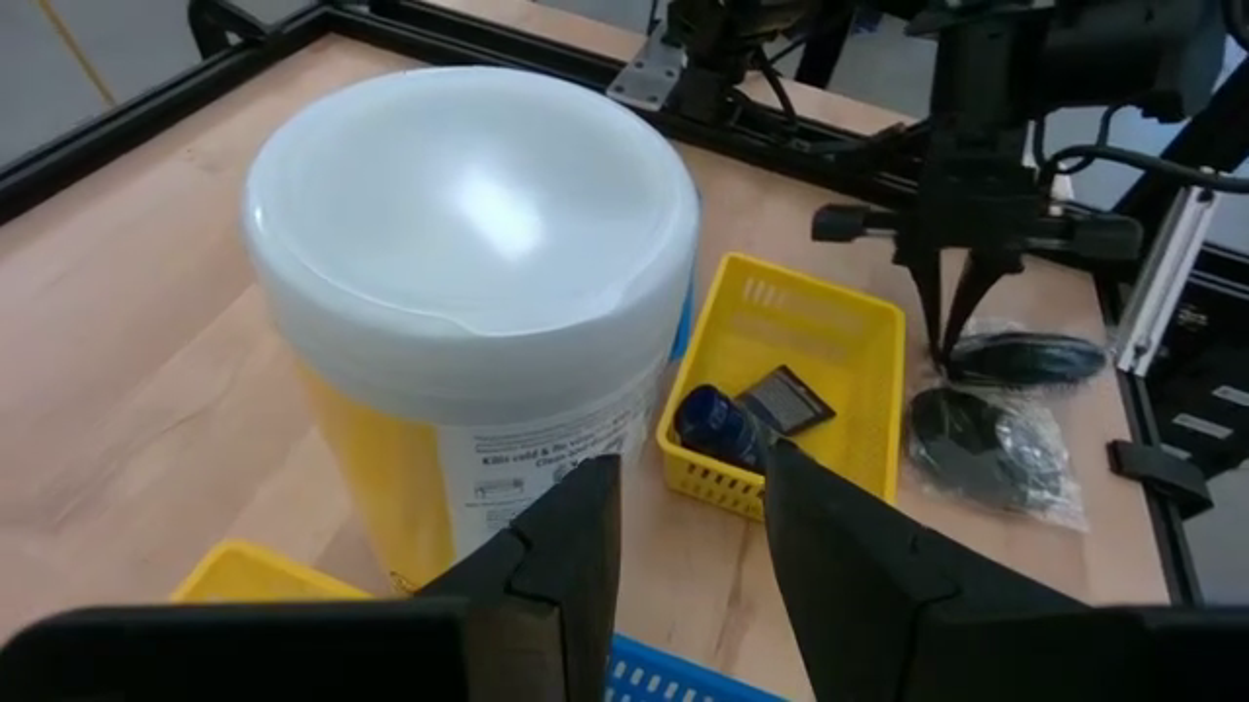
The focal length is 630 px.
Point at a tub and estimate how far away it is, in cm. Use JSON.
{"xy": [469, 254], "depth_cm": 13.1}
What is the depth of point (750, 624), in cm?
30.1
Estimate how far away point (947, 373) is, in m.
0.420
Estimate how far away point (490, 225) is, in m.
0.137
